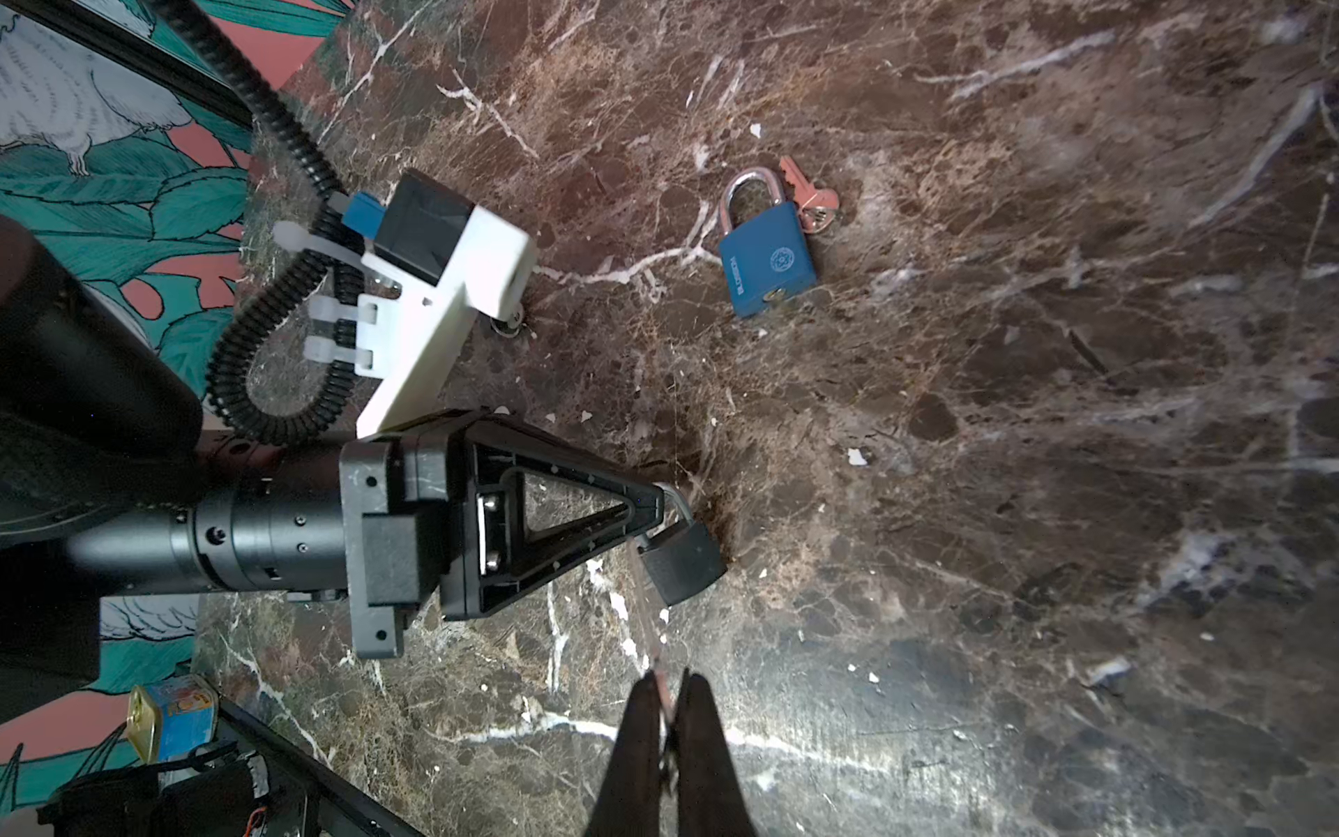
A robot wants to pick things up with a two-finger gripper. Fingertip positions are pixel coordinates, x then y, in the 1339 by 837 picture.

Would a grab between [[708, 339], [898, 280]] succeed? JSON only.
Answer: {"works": false, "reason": "slips"}

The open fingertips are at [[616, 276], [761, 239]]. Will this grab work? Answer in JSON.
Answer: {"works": false, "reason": "finger_hits_object"}

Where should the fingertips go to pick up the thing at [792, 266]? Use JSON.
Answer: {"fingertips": [[699, 276], [882, 198]]}

